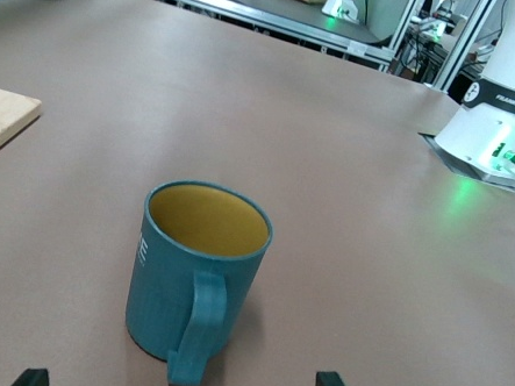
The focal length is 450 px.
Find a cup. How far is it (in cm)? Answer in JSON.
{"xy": [187, 276], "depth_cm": 25.3}
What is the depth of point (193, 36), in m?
1.15
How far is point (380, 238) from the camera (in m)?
0.51
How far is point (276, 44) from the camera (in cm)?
135.0
